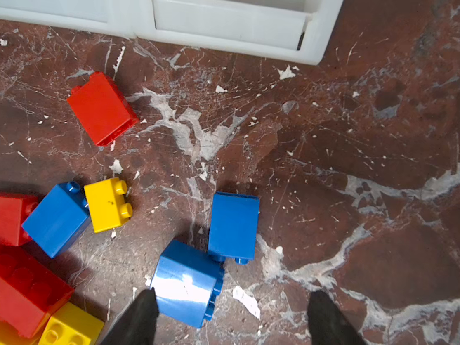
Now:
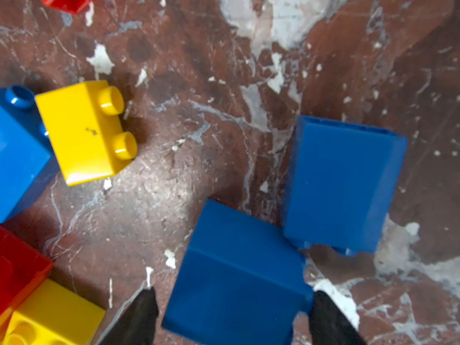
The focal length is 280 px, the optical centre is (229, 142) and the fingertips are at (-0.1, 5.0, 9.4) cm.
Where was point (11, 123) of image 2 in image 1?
[69, 200]
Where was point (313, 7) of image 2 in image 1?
[218, 141]
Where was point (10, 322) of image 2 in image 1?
[47, 323]
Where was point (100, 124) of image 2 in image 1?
[115, 199]
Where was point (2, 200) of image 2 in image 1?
[54, 245]
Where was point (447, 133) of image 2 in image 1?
[286, 197]
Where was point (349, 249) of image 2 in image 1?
[240, 257]
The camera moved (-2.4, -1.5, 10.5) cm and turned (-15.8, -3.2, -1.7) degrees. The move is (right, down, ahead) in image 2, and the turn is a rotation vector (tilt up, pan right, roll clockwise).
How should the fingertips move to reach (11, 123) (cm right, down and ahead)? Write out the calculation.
Same point in image 1: (69, 200)
Lens distortion: small
Corrected for the turn = (69, 200) rotated by (15.8, 3.2, 1.7) degrees = (91, 117)
Parallax in x = 91 - 11 = 80 px
Pixels from centre = 91 - 229 = -138 px
Depth = (focal length · move right - pixels from centre · move ahead) / parallax = (280 · (-2.4) - (-138) · 10.5) / 80 = (-672 - (-1449)) / 80 = 777 / 80 = 9.7 cm
Right of the camera = (x - centre x) · depth / focal length = (11 - 229) · 9.7 / 280 = -7.6 cm
Down from the camera = (y - centre y) · depth / focal length = (123 - 142) · 9.7 / 280 = -0.7 cm
Offset = (right, down, depth) - fingertips = (-7.6, -0.7, 9.7) - (-0.1, 5.0, 9.4) = (-7.5, -5.7, 0.3) cm
Between the fingers? no
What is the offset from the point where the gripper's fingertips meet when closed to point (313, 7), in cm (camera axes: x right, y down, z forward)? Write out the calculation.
Same point in image 1: (218, 141)
Lens distortion: small
Corrected for the turn = (218, 141) rotated by (15.8, 3.2, 1.7) degrees = (235, 62)
Parallax in x = 235 - 313 = -78 px
Pixels from centre = 235 - 229 = 6 px
Depth = (focal length · move right - pixels from centre · move ahead) / parallax = (280 · (-2.4) - 6 · 10.5) / (-78) = (-672 - 63) / (-78) = -735 / (-78) = 9.4 cm
Right of the camera ≈ 2.8 cm
Down from the camera ≈ -4.3 cm
Offset = (right, down, depth) - fingertips = (2.8, -4.3, 9.4) - (-0.1, 5.0, 9.4) = (2.9, -9.3, 0.0) cm
Between the fingers? no
